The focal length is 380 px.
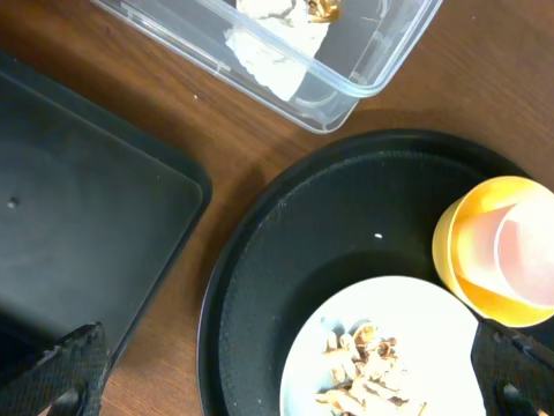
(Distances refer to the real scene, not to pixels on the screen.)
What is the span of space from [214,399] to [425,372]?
17.7 centimetres

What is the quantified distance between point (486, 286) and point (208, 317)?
0.696ft

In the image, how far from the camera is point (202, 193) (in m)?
0.312

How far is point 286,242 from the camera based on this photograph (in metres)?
0.317

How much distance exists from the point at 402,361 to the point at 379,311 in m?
0.046

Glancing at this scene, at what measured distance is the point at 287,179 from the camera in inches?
12.18

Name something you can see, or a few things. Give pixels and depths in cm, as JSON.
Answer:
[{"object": "flat black tray", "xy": [39, 208], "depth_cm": 29.9}]

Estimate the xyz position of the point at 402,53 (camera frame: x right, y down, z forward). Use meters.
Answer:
(0.080, -0.098, 0.235)

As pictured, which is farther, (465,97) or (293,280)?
(465,97)

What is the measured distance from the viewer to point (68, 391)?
0.266 feet

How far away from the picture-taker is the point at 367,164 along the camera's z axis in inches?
13.05

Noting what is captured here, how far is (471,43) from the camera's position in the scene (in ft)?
1.190

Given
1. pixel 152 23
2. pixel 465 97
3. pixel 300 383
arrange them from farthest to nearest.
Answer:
1. pixel 465 97
2. pixel 152 23
3. pixel 300 383

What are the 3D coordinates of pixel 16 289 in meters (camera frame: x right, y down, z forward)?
(-0.198, 0.062, 0.292)

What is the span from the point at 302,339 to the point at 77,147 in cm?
23.6

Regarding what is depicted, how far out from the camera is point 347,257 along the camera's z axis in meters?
0.323

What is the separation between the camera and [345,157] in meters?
0.326

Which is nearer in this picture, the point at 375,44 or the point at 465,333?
the point at 465,333
